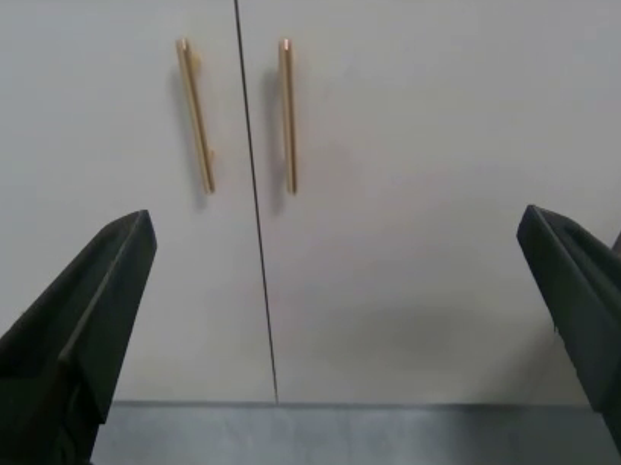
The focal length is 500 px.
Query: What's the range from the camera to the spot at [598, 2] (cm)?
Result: 39.5
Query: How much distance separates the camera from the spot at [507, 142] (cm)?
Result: 48.4
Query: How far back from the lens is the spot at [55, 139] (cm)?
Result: 47.2
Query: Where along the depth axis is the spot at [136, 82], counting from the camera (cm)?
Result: 43.5
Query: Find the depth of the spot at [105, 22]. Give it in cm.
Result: 39.9
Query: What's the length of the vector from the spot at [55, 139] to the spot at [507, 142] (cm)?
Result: 43.4
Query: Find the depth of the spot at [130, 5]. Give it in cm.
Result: 39.1
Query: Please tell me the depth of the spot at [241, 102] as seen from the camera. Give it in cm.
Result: 45.1
